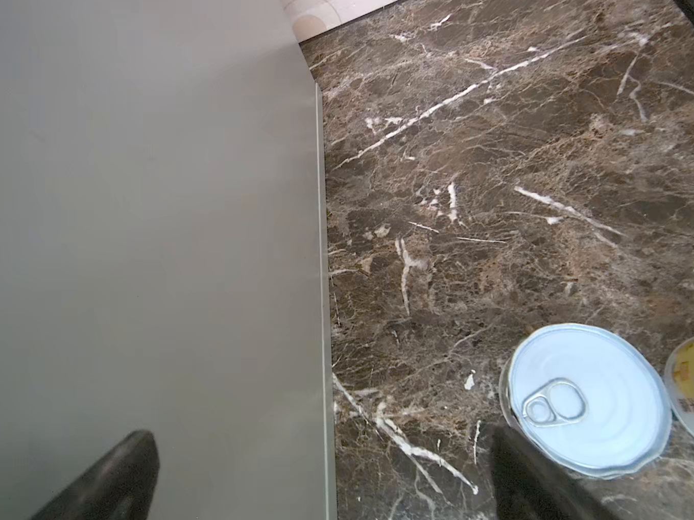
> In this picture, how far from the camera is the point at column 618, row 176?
I'd estimate 30.2 cm.
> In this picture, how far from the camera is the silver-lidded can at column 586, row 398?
I'd estimate 20.5 cm.
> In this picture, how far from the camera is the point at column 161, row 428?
I'd estimate 12.7 cm.
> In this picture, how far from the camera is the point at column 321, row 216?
I'd estimate 35.9 cm.
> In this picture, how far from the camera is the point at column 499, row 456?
I'd estimate 9.3 cm.
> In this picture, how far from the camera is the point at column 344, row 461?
I'd estimate 28.2 cm.
